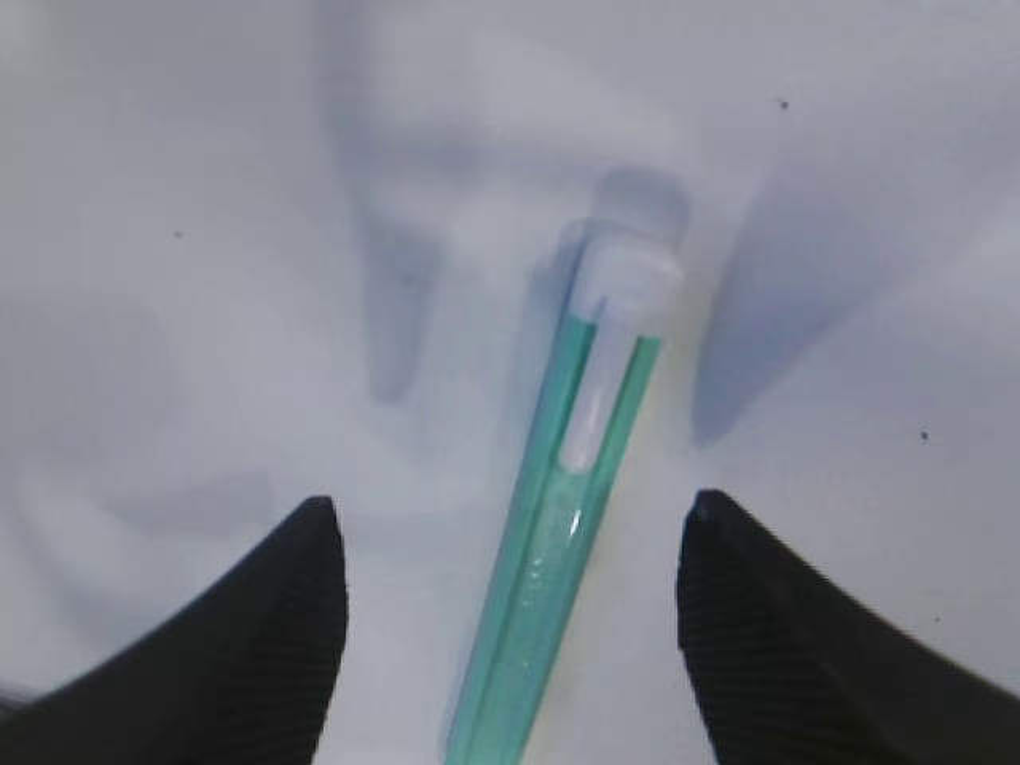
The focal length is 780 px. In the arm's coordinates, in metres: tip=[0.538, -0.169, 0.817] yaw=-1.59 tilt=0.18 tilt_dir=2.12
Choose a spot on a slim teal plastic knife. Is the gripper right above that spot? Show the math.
Slim teal plastic knife: at (558, 558)
Where the gripper would land: (515, 465)
Offset right in the picture ≈ 0.008 m
Offset up in the picture ≈ -0.017 m
Picture right, in the arm's axes = (cos(yaw), sin(yaw)) = (cos(-1.59), sin(-1.59)) = (-0.019, -1.000)
Picture up, in the arm's axes = (-sin(yaw), cos(yaw)) = (1.000, -0.019)
Move = offset right × picture right + offset up × picture up = 0.008 × (-0.019, -1.000) + (-0.017) × (1.000, -0.019) = (-0.017, -0.008) m
Goal = tip + move = (0.538, -0.169) + (-0.017, -0.008) = (0.521, -0.177) m
Length of the move = √((-0.017)² + (-0.008)²) = 0.019 m
Lined up (within 0.02 m)? 0.019 < 0.02, so yes
